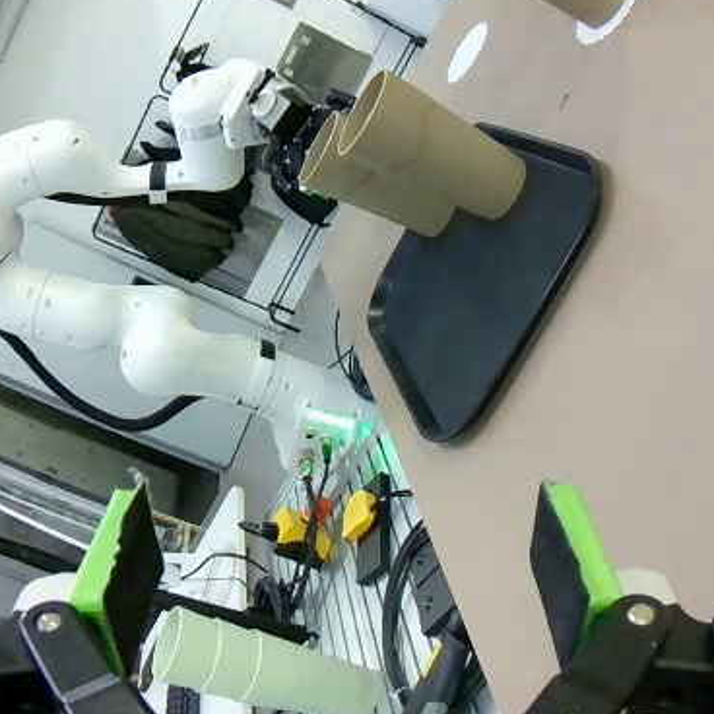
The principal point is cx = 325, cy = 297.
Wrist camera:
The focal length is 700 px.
Give the position of the cups in the camera frame (x right, y forward, z up), in cm. -> 9.1, 58.5, 12.6
